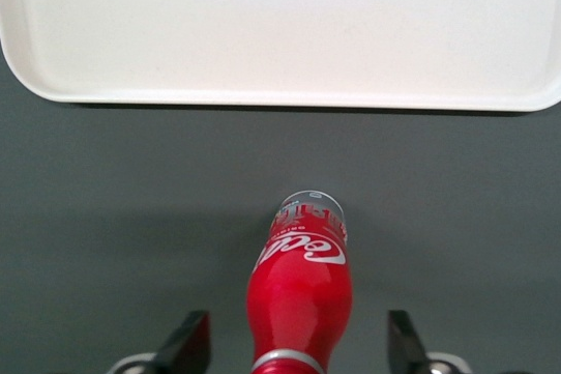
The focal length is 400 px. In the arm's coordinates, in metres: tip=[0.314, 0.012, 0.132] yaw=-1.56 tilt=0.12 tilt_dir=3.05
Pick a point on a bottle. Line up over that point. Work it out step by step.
Bottle: at (298, 327)
Going straight down, the gripper lands at: (293, 325)
Gap right in the image ≈ 0.003 m
Gap up in the image ≈ 0.004 m
Image right, in the arm's axes = (cos(yaw), sin(yaw)) = (cos(-1.56), sin(-1.56)) = (0.011, -1.000)
Image up, in the arm's axes = (-sin(yaw), cos(yaw)) = (1.000, 0.011)
Move = gap right × image right + gap up × image up = 0.003 × (0.011, -1.000) + 0.004 × (1.000, 0.011) = (0.004, -0.003) m
Goal = tip + move = (0.314, 0.012) + (0.004, -0.003) = (0.318, 0.009) m
Distance to move = √(0.004² + (-0.003)²) = 0.005 m
Lined up before the move (within 0.02 m)? 0.005 < 0.02, so yes
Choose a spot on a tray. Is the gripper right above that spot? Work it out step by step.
Tray: at (294, 98)
Going straight down, the gripper lands at: (293, 325)
Gap right in the image ≈ -0.007 m
Gap up in the image ≈ 0.082 m
Image right, in the arm's axes = (cos(yaw), sin(yaw)) = (cos(-1.56), sin(-1.56)) = (0.011, -1.000)
Image up, in the arm's axes = (-sin(yaw), cos(yaw)) = (1.000, 0.011)
Move = gap right × image right + gap up × image up = -0.007 × (0.011, -1.000) + 0.082 × (1.000, 0.011) = (0.082, 0.008) m
Goal = tip + move = (0.314, 0.012) + (0.082, 0.008) = (0.396, 0.020) m
Distance to move = √(0.082² + 0.008²) = 0.082 m
Lined up (within 0.02 m)? 0.082 ≥ 0.02, so no
